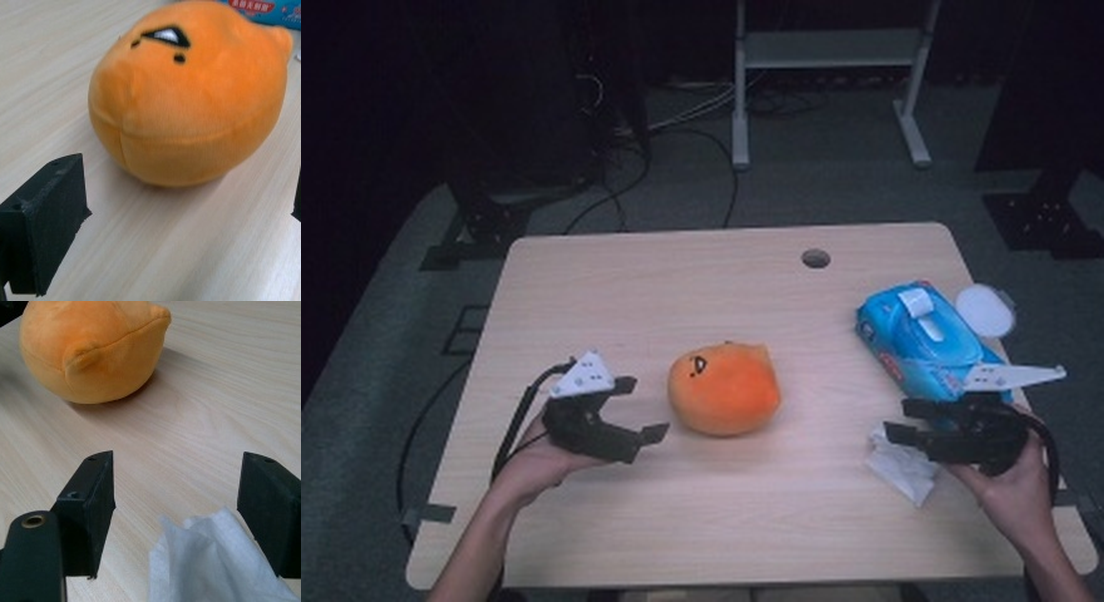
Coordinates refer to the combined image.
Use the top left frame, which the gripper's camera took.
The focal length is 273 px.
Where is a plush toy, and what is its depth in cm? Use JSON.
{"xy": [190, 94], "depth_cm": 13.3}
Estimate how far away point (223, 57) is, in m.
0.14
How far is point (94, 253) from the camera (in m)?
0.17
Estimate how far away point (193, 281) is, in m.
0.16
